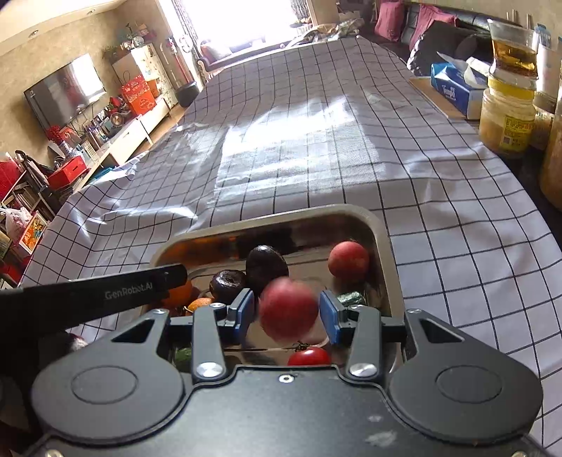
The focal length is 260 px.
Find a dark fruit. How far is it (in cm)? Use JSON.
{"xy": [228, 283], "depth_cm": 22.8}
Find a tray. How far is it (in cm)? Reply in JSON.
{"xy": [383, 246], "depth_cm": 20.9}
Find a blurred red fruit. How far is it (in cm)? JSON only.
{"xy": [288, 309], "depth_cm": 11.9}
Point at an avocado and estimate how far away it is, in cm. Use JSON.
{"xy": [265, 265], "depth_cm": 23.2}
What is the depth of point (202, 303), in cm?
22.2
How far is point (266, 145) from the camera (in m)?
0.400
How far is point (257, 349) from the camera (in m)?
0.213
